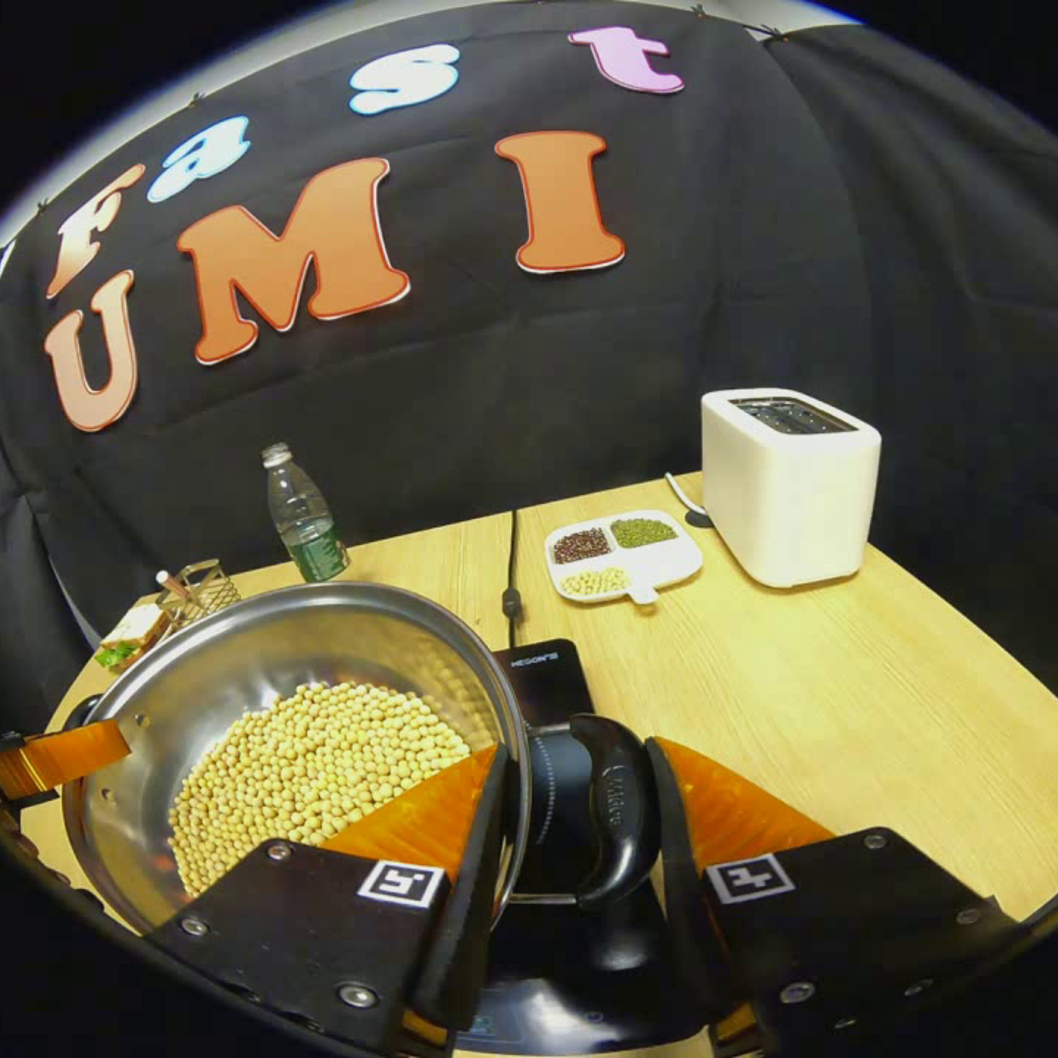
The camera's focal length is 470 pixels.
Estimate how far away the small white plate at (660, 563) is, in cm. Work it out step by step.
Physical size ≈ 16.1 cm
Opposite edges: (549, 575), (696, 546)
Apparent size = √((696 - 549)² + (575 - 546)²) = 150 px
Depth = focal length × physical size / apparent size = 470 × 16.1 / 150 = 50.4 cm
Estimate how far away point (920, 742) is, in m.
0.23
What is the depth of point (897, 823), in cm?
18.4
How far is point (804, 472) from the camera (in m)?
0.34
